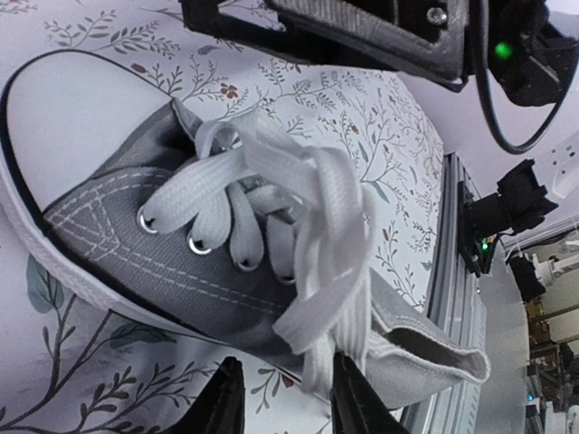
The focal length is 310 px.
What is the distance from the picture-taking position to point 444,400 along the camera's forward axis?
0.23 metres

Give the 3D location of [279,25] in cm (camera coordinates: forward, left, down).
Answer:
(27.8, 0.8, -19.3)

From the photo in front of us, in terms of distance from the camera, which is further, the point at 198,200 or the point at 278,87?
the point at 278,87

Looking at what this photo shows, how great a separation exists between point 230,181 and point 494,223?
449mm

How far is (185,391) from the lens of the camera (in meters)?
0.10

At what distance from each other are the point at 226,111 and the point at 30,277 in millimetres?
141

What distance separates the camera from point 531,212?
0.34 metres

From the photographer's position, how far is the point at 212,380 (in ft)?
0.25

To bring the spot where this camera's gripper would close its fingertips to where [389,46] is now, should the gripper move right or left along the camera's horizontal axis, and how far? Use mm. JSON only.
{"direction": "right", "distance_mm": 30}

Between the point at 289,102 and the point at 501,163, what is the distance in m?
0.59

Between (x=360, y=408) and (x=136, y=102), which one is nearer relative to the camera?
(x=360, y=408)

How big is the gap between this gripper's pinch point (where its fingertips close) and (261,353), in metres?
0.01

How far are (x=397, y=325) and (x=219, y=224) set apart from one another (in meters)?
0.08

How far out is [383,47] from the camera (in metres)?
0.08

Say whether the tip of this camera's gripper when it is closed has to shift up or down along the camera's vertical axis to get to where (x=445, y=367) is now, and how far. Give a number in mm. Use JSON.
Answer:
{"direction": "down", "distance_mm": 20}

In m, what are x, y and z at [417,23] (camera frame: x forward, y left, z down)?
(0.082, -0.043, -0.062)

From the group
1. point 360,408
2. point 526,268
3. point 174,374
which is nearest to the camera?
point 360,408

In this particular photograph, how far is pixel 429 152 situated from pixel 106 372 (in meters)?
0.48

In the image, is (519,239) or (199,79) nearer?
(199,79)

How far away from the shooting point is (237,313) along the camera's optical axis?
0.09 metres

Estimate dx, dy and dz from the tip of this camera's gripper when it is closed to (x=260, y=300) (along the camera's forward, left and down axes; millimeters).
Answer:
(4, 9, -23)

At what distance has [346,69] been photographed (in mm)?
345

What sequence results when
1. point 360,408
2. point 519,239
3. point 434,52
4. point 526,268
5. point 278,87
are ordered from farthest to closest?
point 526,268, point 519,239, point 278,87, point 434,52, point 360,408

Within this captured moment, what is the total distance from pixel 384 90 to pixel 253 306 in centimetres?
40.5

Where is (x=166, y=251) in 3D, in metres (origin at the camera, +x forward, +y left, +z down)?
(0.082, 0.034, 0.011)

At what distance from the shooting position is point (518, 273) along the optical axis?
2.164 ft

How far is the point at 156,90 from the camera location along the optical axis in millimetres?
104
